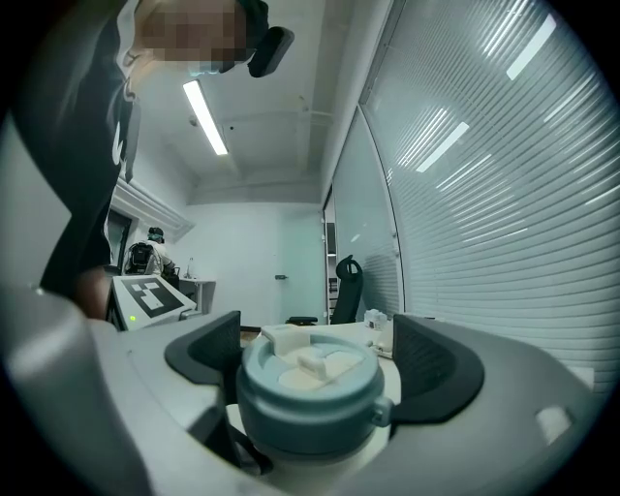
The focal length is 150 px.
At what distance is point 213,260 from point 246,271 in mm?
742

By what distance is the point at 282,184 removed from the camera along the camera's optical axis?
2991 mm

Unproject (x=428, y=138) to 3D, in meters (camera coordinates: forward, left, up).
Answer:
(0.405, -0.459, 0.432)

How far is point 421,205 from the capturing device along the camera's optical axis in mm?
506

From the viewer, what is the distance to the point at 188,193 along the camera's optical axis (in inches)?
105.82

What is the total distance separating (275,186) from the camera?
2971 mm

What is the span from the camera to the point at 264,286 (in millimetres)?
2477

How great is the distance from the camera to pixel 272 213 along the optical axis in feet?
9.202

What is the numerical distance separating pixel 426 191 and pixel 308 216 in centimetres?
245.0

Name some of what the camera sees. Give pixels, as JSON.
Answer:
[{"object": "lid", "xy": [311, 383]}]

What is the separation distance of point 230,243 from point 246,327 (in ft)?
5.251

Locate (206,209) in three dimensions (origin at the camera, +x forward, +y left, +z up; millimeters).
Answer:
(2743, 2317, 820)

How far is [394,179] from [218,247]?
2.994m

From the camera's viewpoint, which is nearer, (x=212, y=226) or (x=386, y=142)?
(x=386, y=142)

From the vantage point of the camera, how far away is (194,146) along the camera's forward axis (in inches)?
81.05

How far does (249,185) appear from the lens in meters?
2.943

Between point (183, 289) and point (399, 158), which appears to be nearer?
point (399, 158)

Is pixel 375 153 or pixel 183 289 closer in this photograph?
pixel 375 153
